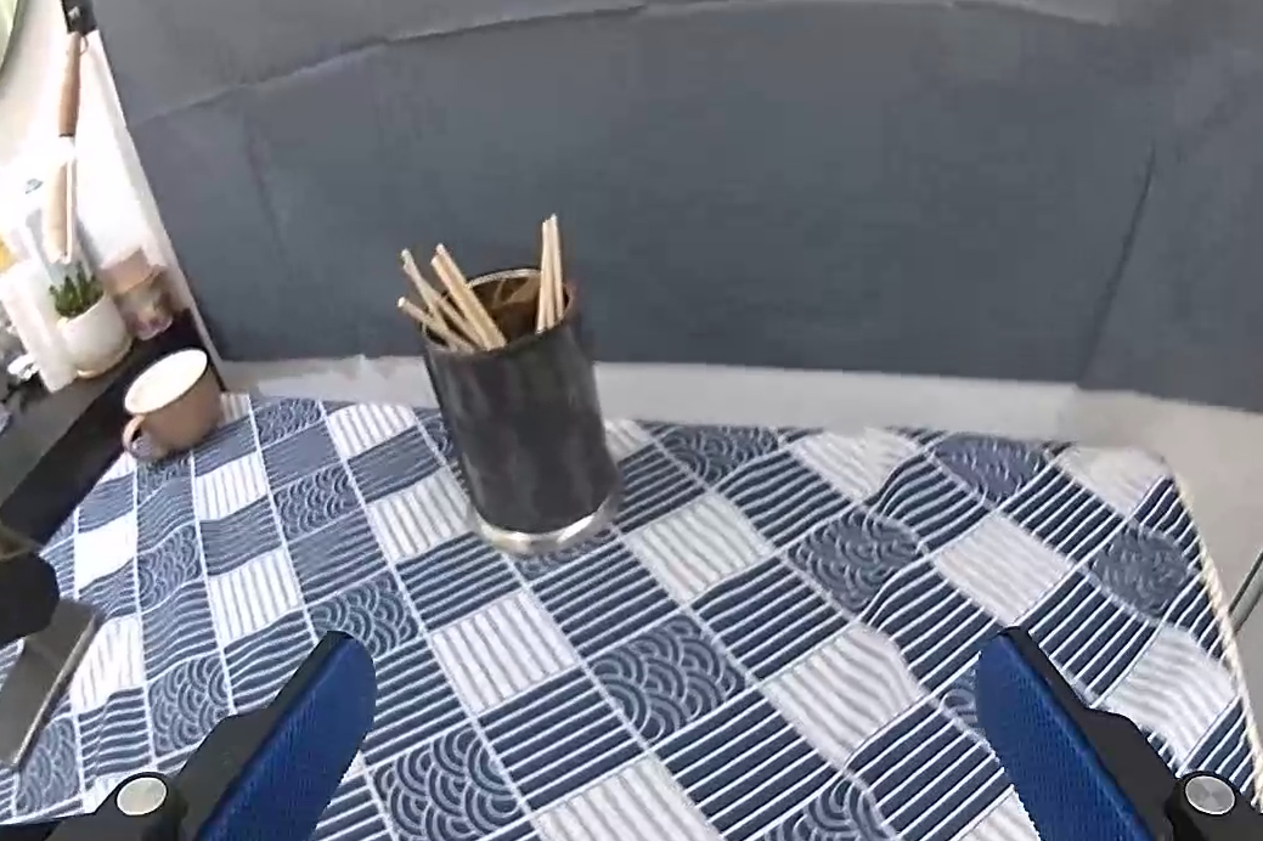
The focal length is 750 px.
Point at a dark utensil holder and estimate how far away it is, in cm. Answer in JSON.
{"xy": [522, 406], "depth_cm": 44.1}
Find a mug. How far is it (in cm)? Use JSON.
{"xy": [170, 401], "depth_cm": 60.1}
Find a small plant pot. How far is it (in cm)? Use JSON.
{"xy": [96, 340], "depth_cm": 65.1}
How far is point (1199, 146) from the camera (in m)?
0.41
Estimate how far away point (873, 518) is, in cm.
50.2
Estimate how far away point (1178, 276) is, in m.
0.47
